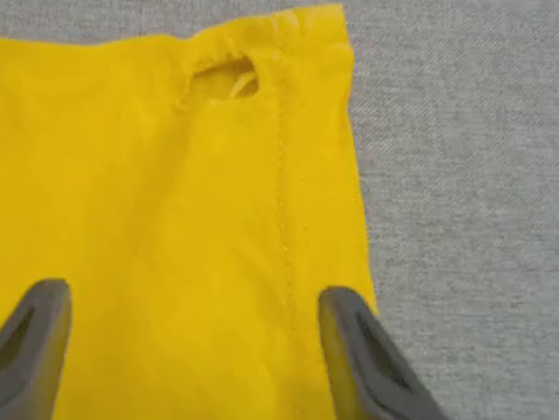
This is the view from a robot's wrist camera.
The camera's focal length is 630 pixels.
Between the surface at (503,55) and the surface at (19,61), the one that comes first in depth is the surface at (19,61).
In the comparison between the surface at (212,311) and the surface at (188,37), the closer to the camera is the surface at (212,311).
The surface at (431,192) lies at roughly 0.155 meters from the camera.
